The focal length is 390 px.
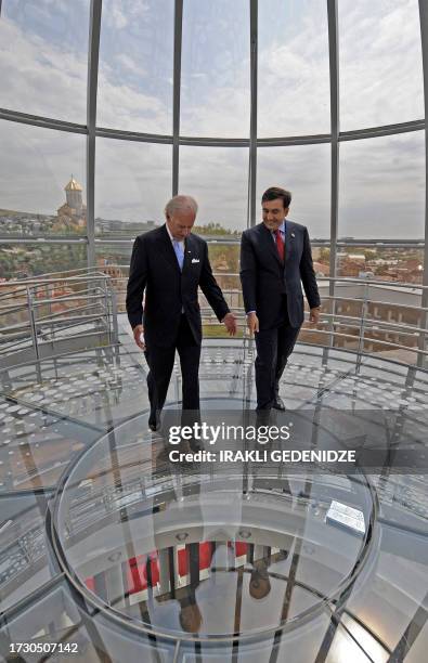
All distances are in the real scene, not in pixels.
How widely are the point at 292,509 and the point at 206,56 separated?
5560 mm

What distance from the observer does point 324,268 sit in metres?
5.57

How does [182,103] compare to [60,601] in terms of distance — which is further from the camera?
[182,103]

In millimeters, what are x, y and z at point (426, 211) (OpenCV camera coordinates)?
(2491, -1404, 4535)

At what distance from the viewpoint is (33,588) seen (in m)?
1.28

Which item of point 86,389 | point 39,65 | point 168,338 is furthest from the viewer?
point 39,65

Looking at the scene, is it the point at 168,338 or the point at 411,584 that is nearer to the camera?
the point at 411,584

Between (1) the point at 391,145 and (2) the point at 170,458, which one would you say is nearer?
(2) the point at 170,458

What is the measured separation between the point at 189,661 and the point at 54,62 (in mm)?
5733

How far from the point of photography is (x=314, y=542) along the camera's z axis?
61.6 inches

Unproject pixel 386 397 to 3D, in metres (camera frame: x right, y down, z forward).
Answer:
(1.21, 0.46, 2.72)

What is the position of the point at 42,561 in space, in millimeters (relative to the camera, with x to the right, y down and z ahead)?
(-614, 826, 1387)

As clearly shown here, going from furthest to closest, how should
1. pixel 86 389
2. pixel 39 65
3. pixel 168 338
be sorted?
pixel 39 65 > pixel 86 389 > pixel 168 338

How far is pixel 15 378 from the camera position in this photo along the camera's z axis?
10.1 ft

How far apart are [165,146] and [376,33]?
9.53 feet

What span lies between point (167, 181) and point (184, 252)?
4.06 m

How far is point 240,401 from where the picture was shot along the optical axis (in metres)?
2.55

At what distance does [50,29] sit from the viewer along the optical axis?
4.49m

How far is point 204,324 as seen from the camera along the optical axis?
14.1 ft

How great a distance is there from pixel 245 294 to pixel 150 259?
561 millimetres

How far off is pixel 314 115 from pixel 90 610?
574cm

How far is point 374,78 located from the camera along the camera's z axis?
4781mm

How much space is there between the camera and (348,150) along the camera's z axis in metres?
5.14
